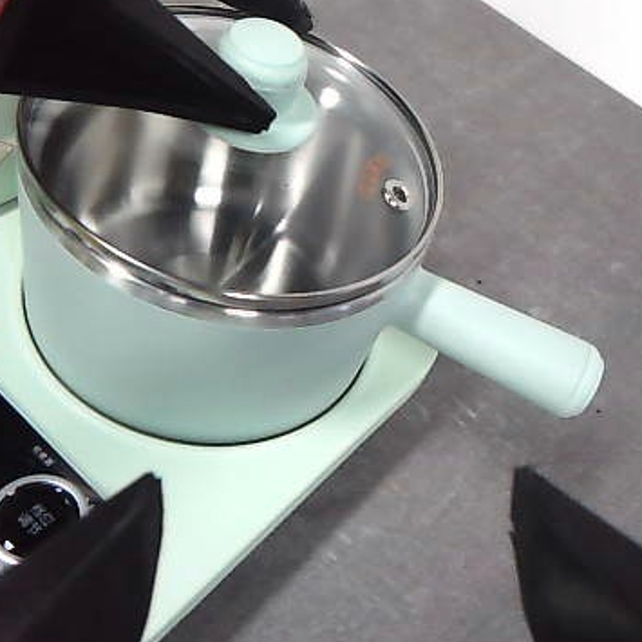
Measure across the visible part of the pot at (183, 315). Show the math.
True span ~ 14.8 cm
Edges: (288, 30), (319, 412)
Span in pixels = sqrt((319 - 288)**2 + (412 - 30)**2) = 383 px
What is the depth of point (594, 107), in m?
0.68
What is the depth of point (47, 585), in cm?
8.8
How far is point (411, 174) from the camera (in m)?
0.32
